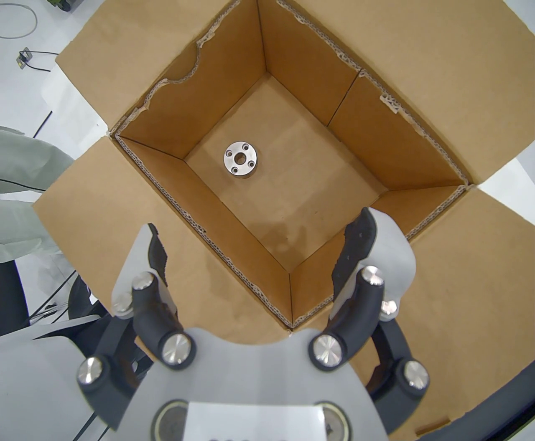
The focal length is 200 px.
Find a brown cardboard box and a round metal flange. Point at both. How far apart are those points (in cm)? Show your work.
Brown cardboard box: pixel (383, 105), depth: about 18.9 cm
Round metal flange: pixel (240, 158), depth: about 34.4 cm
Gap in the image plane: about 15.9 cm
Depth gap = 34.4 - 18.9 = 15.5 cm
Straight-line distance = sqrt(gap in the image plane^2 + depth gap^2) = sqrt(15.9^2 + 15.5^2) = 22.2 cm
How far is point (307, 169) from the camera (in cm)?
33.9
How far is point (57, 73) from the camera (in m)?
0.39
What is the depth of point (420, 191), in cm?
22.9
